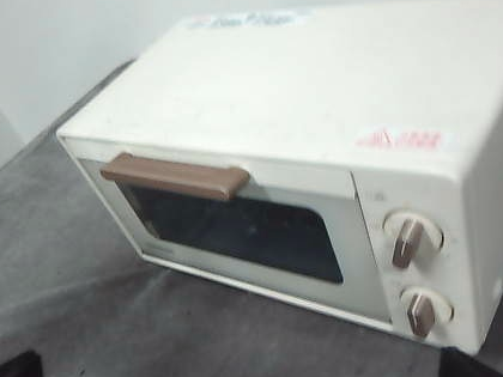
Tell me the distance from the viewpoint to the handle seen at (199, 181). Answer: 380 millimetres
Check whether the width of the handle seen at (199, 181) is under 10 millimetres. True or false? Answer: false
